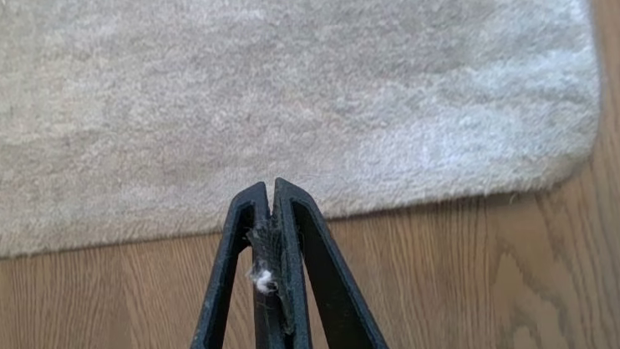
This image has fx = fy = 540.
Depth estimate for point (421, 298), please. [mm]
Point (421, 298) sits about 576 mm away.
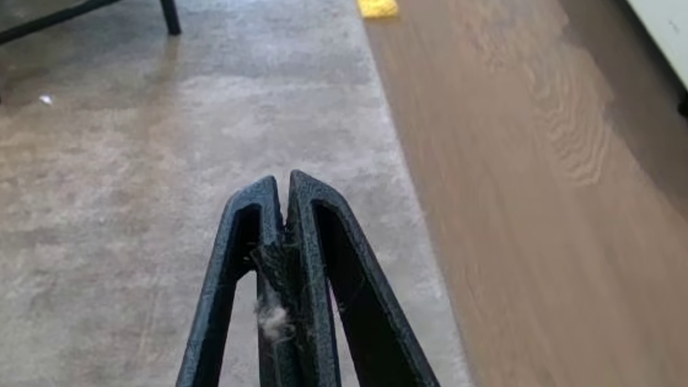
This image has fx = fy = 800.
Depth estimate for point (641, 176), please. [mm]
Point (641, 176) sits about 1463 mm away.
